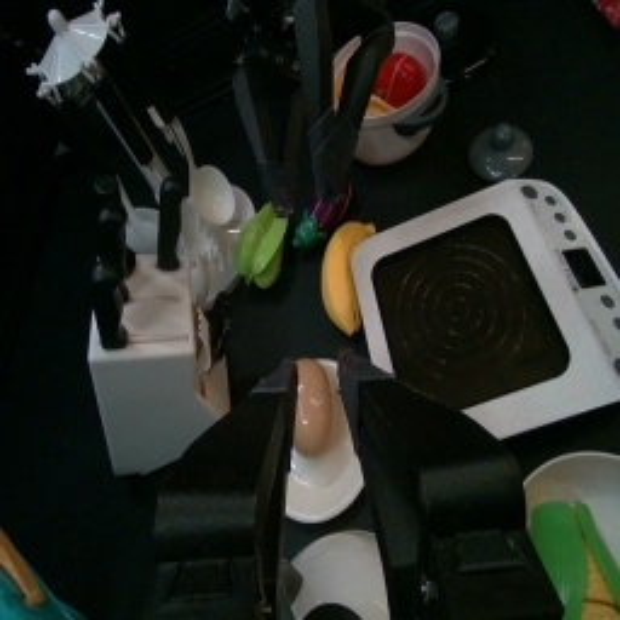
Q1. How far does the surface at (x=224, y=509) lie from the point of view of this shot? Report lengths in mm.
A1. Roughly 71 mm.

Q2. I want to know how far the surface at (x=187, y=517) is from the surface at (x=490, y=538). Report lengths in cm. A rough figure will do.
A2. Roughly 6 cm.

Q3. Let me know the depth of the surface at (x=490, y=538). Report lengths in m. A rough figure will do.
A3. Roughly 0.07 m.

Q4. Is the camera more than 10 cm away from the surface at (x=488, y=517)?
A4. No.

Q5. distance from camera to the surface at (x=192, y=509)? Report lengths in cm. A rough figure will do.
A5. Roughly 7 cm.

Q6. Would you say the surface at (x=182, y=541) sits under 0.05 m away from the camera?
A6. No.

